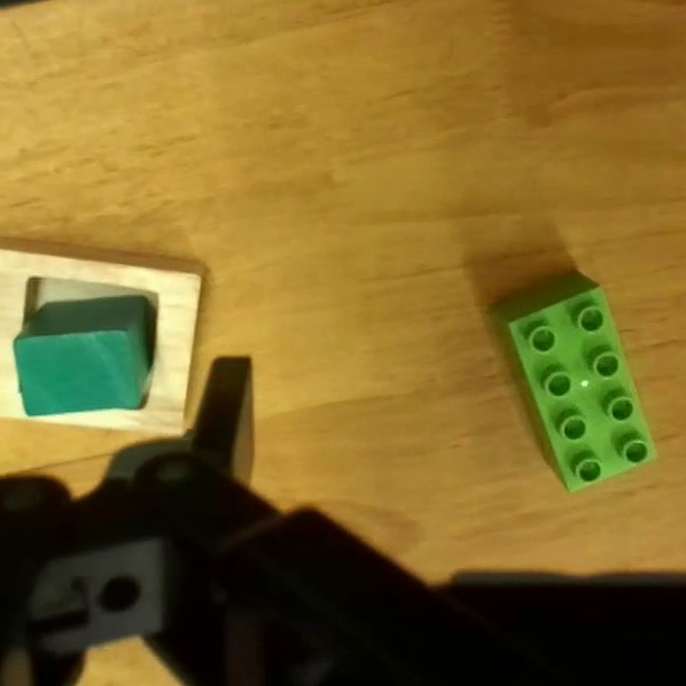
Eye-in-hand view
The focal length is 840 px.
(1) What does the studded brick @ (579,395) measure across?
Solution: 31 millimeters or so.
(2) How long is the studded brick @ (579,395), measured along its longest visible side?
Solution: 66 millimeters, roughly.
